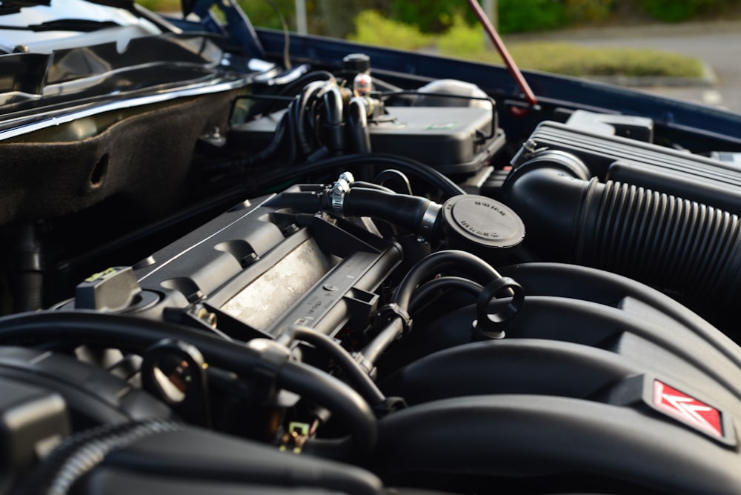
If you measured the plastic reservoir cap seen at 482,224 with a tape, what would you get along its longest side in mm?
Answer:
Around 74 millimetres
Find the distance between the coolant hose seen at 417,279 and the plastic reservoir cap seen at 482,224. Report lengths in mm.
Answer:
Around 89 millimetres
